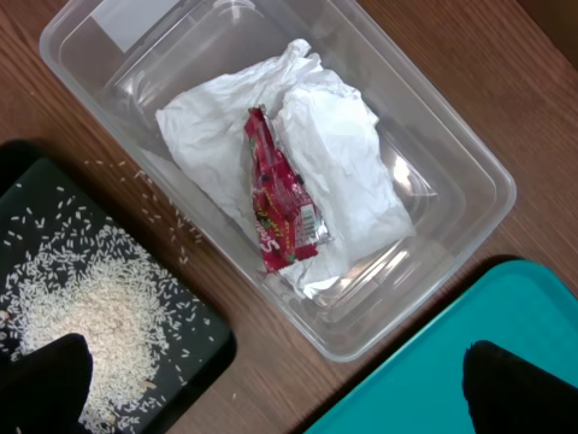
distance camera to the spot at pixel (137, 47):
34 cm.
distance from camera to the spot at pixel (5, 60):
36 cm.
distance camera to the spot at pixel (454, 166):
34 cm.
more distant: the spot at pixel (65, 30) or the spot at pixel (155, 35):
The spot at pixel (155, 35).
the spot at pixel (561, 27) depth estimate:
38 cm.
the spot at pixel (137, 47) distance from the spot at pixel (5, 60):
13 cm.
